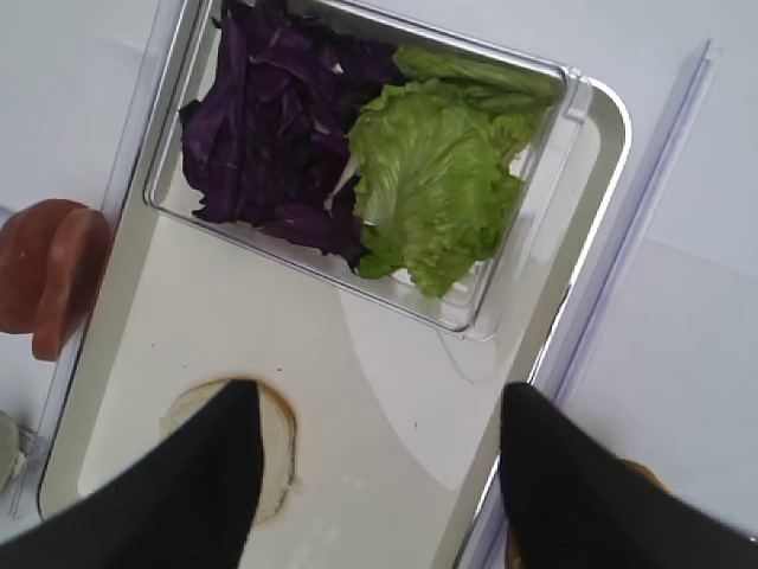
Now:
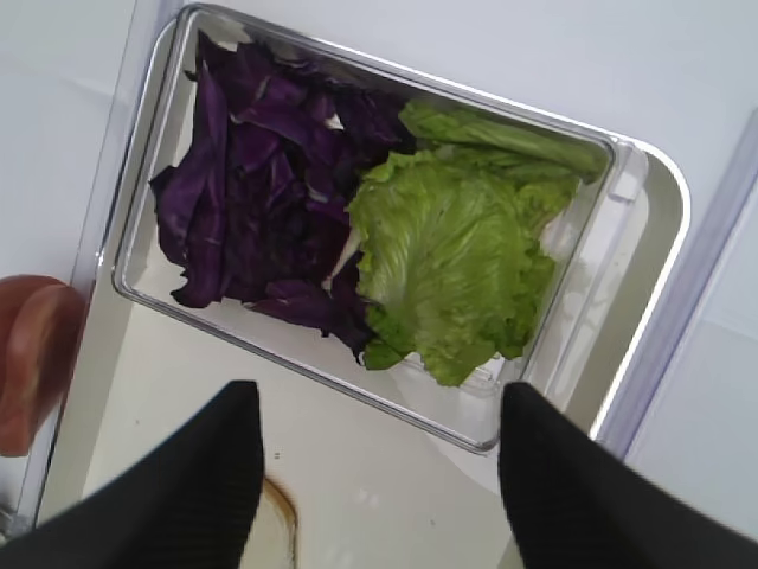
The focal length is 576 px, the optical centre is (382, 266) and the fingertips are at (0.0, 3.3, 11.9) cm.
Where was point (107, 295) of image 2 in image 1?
[136, 211]
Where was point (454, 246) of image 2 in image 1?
[436, 165]
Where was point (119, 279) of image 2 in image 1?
[148, 194]
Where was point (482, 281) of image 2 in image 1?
[460, 197]
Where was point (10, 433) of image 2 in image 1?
[44, 335]
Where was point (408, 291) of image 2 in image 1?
[397, 209]
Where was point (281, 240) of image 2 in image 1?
[289, 166]
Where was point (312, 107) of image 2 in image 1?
[317, 56]
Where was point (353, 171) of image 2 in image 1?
[352, 106]
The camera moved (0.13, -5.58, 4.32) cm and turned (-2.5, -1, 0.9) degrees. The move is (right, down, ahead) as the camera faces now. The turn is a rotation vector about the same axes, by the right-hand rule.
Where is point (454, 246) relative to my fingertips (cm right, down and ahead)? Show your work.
Match in image 1: (436, 165)
Lens distortion: small
With the camera's turn undone = (436, 165) rotated by (2.5, 1, -0.9) degrees = (445, 138)
Parallax in y = 138 - 246 = -108 px
Pixels from centre = 138 - 266 = -128 px
Depth = (focal length * move down - pixels from centre * move ahead) / parallax = (576 * (-5.58) - (-128) * 4.32) / (-108) = (-3214.08 - (-552.96)) / (-108) = -2661.12 / (-108) = 24.6 cm
Right of the camera = (x - centre x) * depth / focal length = (454 - 382) * 24.6 / 576 = 3.1 cm
Down from the camera = (y - centre y) * depth / focal length = (246 - 266) * 24.6 / 576 = -0.9 cm
Offset = (right, down, depth) - fingertips = (3.1, -0.9, 24.6) - (0.0, 3.3, 11.9) = (3.1, -4.2, 12.7) cm
Is that point where the fingertips would close? no
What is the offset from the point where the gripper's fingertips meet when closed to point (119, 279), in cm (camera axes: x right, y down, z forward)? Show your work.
Match in image 1: (148, 194)
Lens distortion: small
With the camera's turn undone = (148, 194) rotated by (2.5, 1, -0.9) degrees = (157, 173)
Parallax in y = 173 - 279 = -106 px
Pixels from centre = 173 - 266 = -93 px
Depth = (focal length * move down - pixels from centre * move ahead) / parallax = (576 * (-5.58) - (-93) * 4.32) / (-106) = (-3214.08 - (-401.76)) / (-106) = -2812.32 / (-106) = 26.5 cm
Right of the camera = (x - centre x) * depth / focal length = (119 - 382) * 26.5 / 576 = -12.1 cm
Down from the camera = (y - centre y) * depth / focal length = (279 - 266) * 26.5 / 576 = 0.6 cm
Offset = (right, down, depth) - fingertips = (-12.1, 0.6, 26.5) - (0.0, 3.3, 11.9) = (-12.1, -2.7, 14.6) cm
Is that point where the fingertips would close? no
